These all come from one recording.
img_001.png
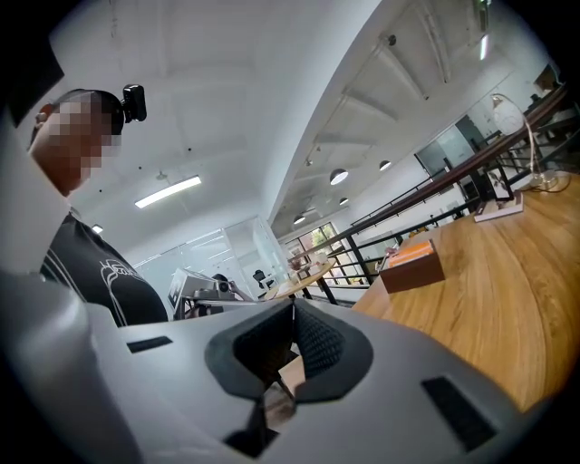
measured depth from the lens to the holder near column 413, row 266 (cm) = 34
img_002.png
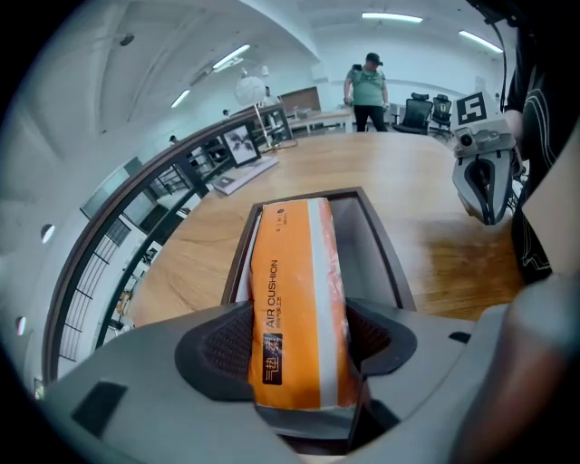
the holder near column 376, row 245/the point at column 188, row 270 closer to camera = holder near column 376, row 245
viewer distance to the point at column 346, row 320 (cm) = 7
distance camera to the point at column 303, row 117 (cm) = 155
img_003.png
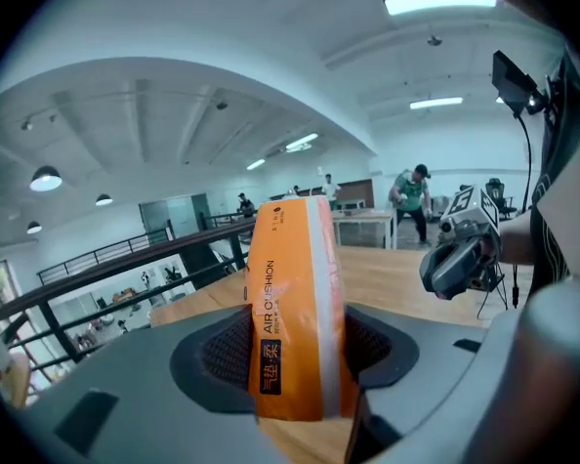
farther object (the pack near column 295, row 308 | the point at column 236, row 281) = point at column 236, row 281
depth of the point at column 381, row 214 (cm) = 180
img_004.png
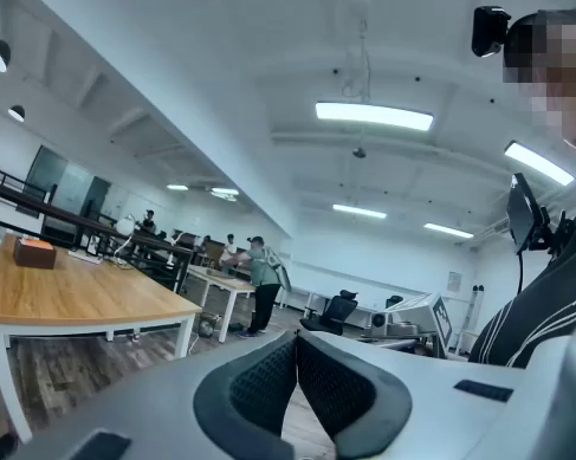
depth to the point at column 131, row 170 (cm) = 498
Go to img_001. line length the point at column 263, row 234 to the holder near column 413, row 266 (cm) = 335
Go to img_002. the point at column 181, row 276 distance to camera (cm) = 24
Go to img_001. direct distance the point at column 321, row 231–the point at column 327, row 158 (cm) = 367
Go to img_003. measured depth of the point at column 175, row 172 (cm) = 473
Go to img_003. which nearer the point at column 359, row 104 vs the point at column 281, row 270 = point at column 281, row 270
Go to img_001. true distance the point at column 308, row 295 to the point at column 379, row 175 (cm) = 694
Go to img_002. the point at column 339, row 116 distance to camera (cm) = 134
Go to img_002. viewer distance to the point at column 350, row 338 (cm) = 7
